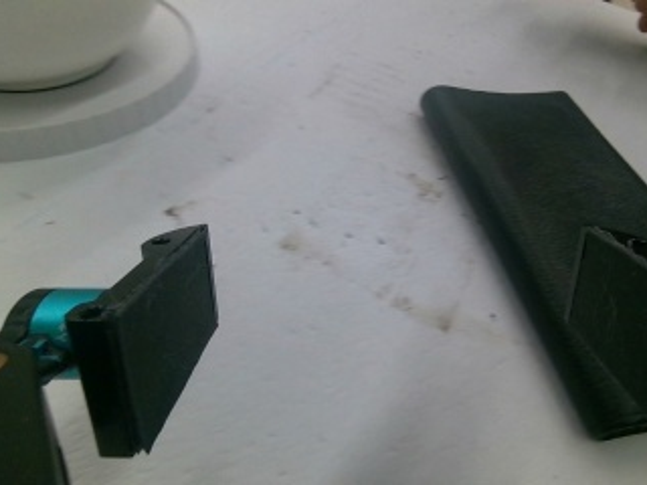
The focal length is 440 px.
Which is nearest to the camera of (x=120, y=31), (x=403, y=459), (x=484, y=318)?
(x=403, y=459)

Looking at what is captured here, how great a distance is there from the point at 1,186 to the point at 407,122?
0.197m

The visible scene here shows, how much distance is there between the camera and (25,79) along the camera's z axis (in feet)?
0.638

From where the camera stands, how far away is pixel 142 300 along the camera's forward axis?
0.240ft

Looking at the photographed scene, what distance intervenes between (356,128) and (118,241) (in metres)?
0.134

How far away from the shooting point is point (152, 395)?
0.075 m

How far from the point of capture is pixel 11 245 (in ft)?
0.556

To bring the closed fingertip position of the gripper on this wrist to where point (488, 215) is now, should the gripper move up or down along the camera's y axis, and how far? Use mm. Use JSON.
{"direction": "up", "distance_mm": 20}

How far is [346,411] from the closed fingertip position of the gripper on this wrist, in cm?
5.6

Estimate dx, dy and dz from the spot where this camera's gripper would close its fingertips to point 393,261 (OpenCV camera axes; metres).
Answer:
(0.012, 0.001, 0.071)

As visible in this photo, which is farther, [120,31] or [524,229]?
[120,31]

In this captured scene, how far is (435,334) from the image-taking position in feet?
0.534

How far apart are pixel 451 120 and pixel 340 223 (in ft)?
0.286

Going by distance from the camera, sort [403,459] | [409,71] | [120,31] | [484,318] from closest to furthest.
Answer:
[403,459]
[484,318]
[120,31]
[409,71]

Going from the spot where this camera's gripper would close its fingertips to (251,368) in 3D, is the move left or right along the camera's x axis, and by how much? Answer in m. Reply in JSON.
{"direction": "left", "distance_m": 0.041}

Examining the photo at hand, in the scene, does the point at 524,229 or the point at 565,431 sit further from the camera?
the point at 524,229

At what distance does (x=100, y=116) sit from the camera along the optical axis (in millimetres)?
206

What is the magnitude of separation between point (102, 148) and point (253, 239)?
88 mm

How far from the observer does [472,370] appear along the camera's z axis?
0.155m

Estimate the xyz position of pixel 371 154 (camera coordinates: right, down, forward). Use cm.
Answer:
(2.5, -4.6, 22.9)

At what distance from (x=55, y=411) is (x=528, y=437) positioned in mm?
145

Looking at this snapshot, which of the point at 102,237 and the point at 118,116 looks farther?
the point at 118,116

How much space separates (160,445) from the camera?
0.427 feet

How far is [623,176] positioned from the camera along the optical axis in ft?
0.693

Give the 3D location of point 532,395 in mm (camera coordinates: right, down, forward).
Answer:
(74, 54, 151)

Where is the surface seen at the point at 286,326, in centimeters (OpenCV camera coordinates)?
(-1.3, 3.0, 15.9)

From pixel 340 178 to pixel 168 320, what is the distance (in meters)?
0.145
